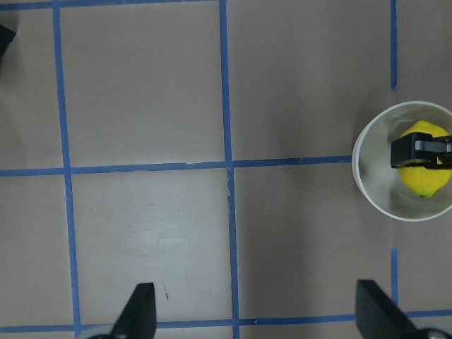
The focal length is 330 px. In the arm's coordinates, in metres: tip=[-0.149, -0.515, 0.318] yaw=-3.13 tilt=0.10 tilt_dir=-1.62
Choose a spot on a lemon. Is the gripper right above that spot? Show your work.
Lemon: at (424, 181)
Where the gripper would land: (237, 206)
Error right in the image ~ 0.237 m
Error up in the image ~ 0.035 m
Image right, in the arm's axes = (cos(yaw), sin(yaw)) = (cos(-3.13), sin(-3.13)) = (-1.000, -0.012)
Image up, in the arm's axes = (-sin(yaw), cos(yaw)) = (0.012, -1.000)
Move = error right * image right + error up * image up = 0.237 * (-1.000, -0.012) + 0.035 * (0.012, -1.000) = (-0.237, -0.038) m
Goal = tip + move = (-0.149, -0.515) + (-0.237, -0.038) = (-0.386, -0.553) m
Distance to move = sqrt((-0.237)**2 + (-0.038)**2) = 0.240 m
Lined up (within 0.02 m)? 0.240 >= 0.02, so no
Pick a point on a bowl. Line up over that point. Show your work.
Bowl: at (378, 181)
Where the gripper would land: (237, 206)
Error right in the image ~ 0.208 m
Error up in the image ~ 0.033 m
Image right, in the arm's axes = (cos(yaw), sin(yaw)) = (cos(-3.13), sin(-3.13)) = (-1.000, -0.012)
Image up, in the arm's axes = (-sin(yaw), cos(yaw)) = (0.012, -1.000)
Move = error right * image right + error up * image up = 0.208 * (-1.000, -0.012) + 0.033 * (0.012, -1.000) = (-0.208, -0.035) m
Goal = tip + move = (-0.149, -0.515) + (-0.208, -0.035) = (-0.357, -0.550) m
Distance to move = sqrt((-0.208)**2 + (-0.035)**2) = 0.211 m
Lined up before the move (within 0.02 m)? 0.211 >= 0.02, so no
